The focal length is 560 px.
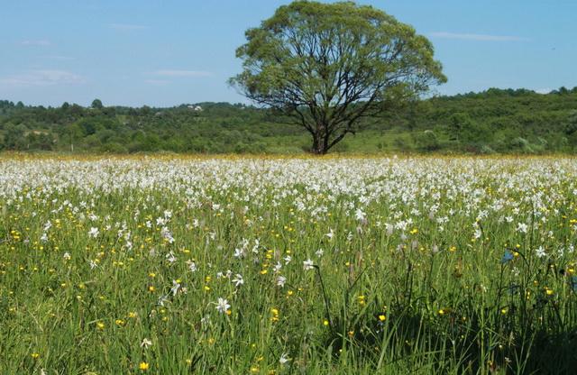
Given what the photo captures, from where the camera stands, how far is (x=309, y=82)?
37.0 meters

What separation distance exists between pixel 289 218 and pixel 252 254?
8.43 ft

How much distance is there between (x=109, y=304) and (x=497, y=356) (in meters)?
2.51

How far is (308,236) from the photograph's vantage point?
236 inches

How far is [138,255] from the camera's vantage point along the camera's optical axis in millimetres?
4969

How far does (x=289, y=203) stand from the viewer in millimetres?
8711

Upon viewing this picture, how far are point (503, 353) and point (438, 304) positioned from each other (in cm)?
86

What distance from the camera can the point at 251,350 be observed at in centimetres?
297

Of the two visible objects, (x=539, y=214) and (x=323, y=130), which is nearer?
(x=539, y=214)

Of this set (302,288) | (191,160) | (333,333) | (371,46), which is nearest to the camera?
(333,333)

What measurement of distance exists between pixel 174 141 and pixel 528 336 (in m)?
41.8

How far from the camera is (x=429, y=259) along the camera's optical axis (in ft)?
15.5

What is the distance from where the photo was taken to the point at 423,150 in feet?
128

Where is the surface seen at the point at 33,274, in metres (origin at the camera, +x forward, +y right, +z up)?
(4.60, -2.08, -0.71)

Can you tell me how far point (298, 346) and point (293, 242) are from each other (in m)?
2.45

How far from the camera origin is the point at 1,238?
604cm

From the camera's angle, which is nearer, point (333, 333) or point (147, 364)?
point (147, 364)

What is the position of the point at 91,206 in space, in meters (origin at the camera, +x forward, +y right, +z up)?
(7.96, -2.79, -0.27)

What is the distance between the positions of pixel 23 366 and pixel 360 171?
12757mm

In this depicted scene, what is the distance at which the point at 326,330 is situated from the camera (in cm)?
339

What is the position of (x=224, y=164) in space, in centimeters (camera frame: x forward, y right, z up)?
(1784, -202, 73)

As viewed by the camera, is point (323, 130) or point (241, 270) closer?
point (241, 270)

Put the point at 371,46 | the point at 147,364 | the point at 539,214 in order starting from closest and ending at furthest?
the point at 147,364
the point at 539,214
the point at 371,46
